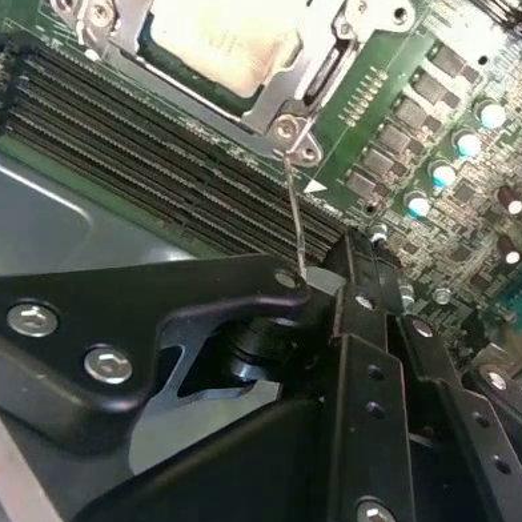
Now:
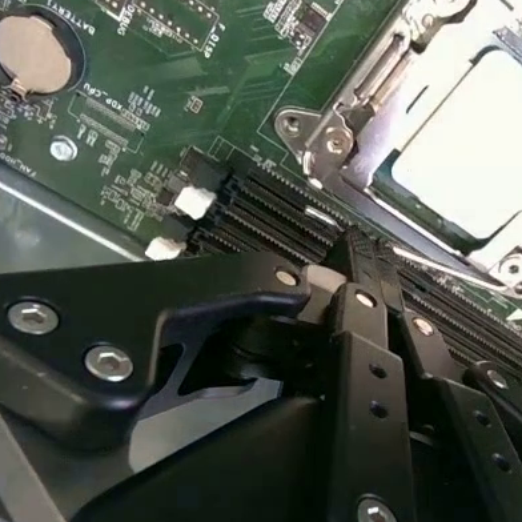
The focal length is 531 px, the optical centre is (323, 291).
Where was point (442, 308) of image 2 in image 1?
[241, 181]
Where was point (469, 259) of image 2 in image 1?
[246, 123]
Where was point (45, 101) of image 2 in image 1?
out of view
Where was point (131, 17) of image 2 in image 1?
out of view
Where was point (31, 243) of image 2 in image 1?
out of view
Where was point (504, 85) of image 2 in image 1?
out of view
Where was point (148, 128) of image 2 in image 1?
out of view
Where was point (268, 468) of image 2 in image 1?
on the gripper
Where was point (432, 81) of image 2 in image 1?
out of view
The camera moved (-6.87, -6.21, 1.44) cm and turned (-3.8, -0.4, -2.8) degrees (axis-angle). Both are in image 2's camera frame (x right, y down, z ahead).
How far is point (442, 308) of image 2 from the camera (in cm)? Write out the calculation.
Same point in image 1: (241, 181)
Lens distortion: small
With the camera's turn undone = (241, 181) rotated by (3.8, 0.4, 2.8) degrees = (250, 140)
Parallax in x = 250 - 442 = -192 px
Pixels from centre = 250 - 323 = -73 px
Depth = (focal length * move right - pixels from centre * move ahead) / parallax = (531 * (-6.87) - (-73) * 1.44) / (-192) = (-3647.97 - (-105.12)) / (-192) = -3542.85 / (-192) = 18.5 cm
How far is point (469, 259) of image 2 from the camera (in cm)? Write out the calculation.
Same point in image 1: (246, 123)
Lens distortion: small
With the camera's turn undone = (246, 123) rotated by (3.8, 0.4, 2.8) degrees = (257, 80)
Parallax in x = 257 - 469 = -212 px
Pixels from centre = 257 - 323 = -66 px
Depth = (focal length * move right - pixels from centre * move ahead) / parallax = (531 * (-6.87) - (-66) * 1.44) / (-212) = (-3647.97 - (-95.04)) / (-212) = -3552.93 / (-212) = 16.8 cm
